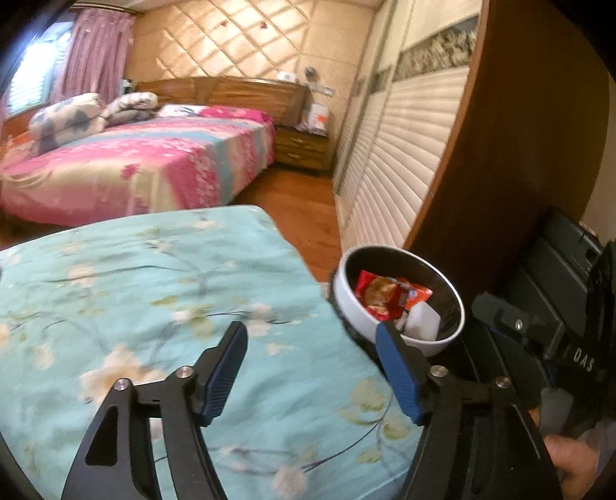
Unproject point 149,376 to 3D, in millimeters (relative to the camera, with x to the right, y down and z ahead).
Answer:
(-152, 105, 173)

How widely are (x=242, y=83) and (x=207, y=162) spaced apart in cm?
160.8

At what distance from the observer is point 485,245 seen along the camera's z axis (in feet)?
1.68

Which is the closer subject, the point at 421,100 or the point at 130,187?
the point at 130,187

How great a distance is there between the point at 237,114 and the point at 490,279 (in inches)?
76.23

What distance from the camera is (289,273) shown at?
0.33 metres

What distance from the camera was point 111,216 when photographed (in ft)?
1.73

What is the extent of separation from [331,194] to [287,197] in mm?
398

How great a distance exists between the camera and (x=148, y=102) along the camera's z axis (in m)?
1.23

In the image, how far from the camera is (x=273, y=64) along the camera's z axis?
1657 mm

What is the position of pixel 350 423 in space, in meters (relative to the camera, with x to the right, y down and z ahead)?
(0.035, 0.147, 0.188)

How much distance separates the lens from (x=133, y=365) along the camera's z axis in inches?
6.86

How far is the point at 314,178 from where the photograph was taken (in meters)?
2.04

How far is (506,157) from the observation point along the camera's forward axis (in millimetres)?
374

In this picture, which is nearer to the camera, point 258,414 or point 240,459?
point 240,459

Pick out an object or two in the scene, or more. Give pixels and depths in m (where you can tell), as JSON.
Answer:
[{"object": "dark wooden panel", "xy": [520, 135]}, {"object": "white round trash bin", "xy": [350, 304], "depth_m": 0.290}, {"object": "wooden nightstand", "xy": [300, 150], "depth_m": 1.980}, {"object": "teal floral bed", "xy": [154, 308], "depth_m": 0.233}, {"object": "red snack wrapper", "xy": [385, 294]}, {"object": "pink floral bed", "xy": [146, 165], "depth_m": 0.528}]

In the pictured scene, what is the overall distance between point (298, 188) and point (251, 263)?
5.157 feet

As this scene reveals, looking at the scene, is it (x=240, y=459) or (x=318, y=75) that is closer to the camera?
(x=240, y=459)
